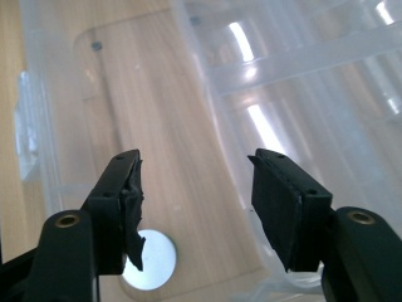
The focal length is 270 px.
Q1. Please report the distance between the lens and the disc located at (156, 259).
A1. 23.3 cm.

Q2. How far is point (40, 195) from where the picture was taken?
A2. 25.2 cm.

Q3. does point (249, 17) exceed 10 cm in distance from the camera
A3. Yes.

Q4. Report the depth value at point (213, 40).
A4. 31.8 cm.

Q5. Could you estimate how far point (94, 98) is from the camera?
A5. 28.7 cm.

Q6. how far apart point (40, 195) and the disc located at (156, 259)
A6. 12.9 cm.

